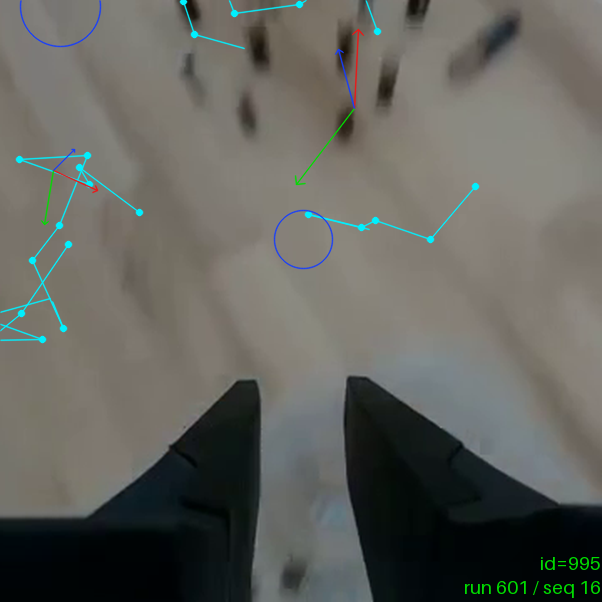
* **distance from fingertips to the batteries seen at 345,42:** 12.4 in
